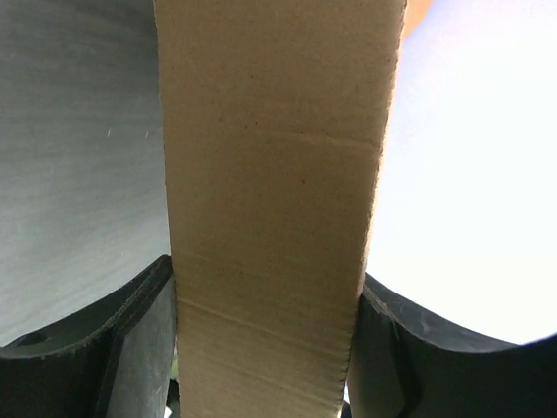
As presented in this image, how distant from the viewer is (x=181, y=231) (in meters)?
0.108

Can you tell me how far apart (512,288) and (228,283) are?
0.917 metres

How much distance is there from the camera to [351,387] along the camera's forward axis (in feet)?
0.338

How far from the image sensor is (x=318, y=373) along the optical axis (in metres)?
0.111

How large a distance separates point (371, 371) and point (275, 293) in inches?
1.28

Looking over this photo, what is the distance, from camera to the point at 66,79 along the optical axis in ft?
0.479

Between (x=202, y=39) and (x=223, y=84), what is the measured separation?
0.035 ft

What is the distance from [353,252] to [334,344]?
0.030 m

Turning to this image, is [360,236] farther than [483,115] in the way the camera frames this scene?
No

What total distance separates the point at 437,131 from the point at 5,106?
2.581 ft

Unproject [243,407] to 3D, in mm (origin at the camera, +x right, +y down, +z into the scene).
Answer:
(-12, 67, 129)

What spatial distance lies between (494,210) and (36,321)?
824mm

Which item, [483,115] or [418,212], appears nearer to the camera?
[483,115]

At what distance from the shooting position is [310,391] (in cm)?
11.5

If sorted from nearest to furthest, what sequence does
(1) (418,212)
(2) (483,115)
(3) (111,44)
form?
(3) (111,44)
(2) (483,115)
(1) (418,212)

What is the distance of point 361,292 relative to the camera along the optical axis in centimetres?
9.9

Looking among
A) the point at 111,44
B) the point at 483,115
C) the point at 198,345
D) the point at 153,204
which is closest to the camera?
the point at 198,345

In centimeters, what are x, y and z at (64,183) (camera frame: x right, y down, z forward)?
(-10.5, -1.3, 18.6)

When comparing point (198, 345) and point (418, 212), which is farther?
point (418, 212)

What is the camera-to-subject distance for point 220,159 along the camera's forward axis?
0.095 m

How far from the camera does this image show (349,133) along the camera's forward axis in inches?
3.21

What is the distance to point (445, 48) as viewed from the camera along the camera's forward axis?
74.6cm

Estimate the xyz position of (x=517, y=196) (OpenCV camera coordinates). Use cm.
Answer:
(47.9, -2.6, 78.9)
